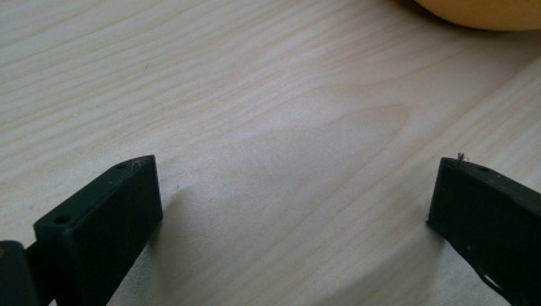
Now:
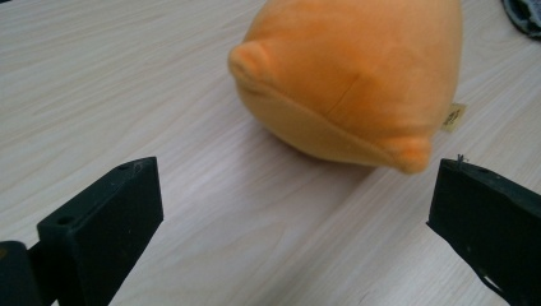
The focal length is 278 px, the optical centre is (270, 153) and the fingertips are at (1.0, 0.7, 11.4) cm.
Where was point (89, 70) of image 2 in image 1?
out of view
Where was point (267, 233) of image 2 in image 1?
[385, 115]
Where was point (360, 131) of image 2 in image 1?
out of view
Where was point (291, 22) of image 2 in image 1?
out of view
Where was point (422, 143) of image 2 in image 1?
out of view
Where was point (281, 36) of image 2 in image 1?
out of view
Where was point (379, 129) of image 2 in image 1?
out of view
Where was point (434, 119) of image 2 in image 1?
out of view
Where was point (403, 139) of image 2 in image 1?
out of view
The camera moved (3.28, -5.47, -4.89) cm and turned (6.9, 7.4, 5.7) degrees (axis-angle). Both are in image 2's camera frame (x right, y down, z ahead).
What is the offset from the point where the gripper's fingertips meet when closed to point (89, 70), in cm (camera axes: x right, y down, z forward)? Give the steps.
In image 1: out of view, so can't triangulate
Depth by eye ≈ 23.9 cm
Right of the camera ≈ -15.7 cm
Down from the camera ≈ -7.2 cm
From the fingertips = (right, down, depth) - fingertips = (-15.7, -7.2, 23.9) - (1.0, 0.7, 11.4) = (-16.7, -7.9, 12.5) cm
Between the fingers? no
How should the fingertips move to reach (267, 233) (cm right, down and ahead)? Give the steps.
In image 1: (385, 115)
Lens distortion: small
Without the rotation = (385, 115) rotated by (-6.9, -7.4, -5.7) degrees = (341, 141)
Parallax in y = 141 - 233 = -92 px
Pixels from centre = 141 - 153 = -12 px
Depth = (focal length · move down - pixels from centre · move ahead) / parallax = (278 · (-5.47) - (-12) · (-4.89)) / (-92) = (-1520.66 - 58.68) / (-92) = -1579.34 / (-92) = 17.2 cm
Right of the camera = (x - centre x) · depth / focal length = (267 - 270) · 17.2 / 278 = -0.2 cm
Down from the camera = (y - centre y) · depth / focal length = (233 - 153) · 17.2 / 278 = 4.9 cm
From the fingertips = (right, down, depth) - fingertips = (-0.2, 4.9, 17.2) - (1.0, 0.7, 11.4) = (-1.2, 4.2, 5.8) cm
Between the fingers? no
